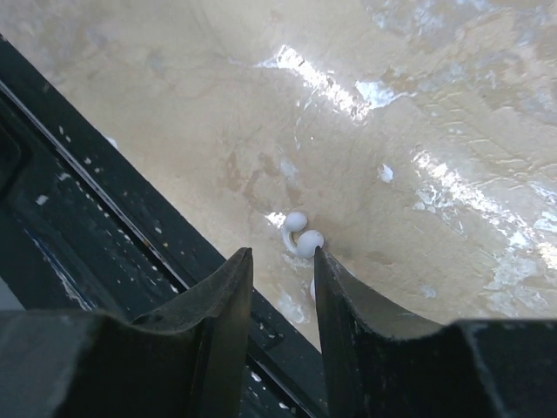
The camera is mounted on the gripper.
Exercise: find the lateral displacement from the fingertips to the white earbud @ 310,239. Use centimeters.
1.6 centimeters right, roughly.
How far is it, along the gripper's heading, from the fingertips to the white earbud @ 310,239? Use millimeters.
Around 34 millimeters to go.
